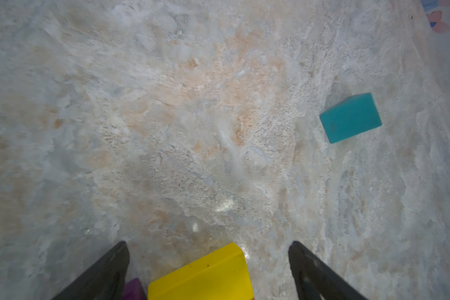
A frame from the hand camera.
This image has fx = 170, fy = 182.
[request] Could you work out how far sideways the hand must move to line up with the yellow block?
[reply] right 0.3 cm
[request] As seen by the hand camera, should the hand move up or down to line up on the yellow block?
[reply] down
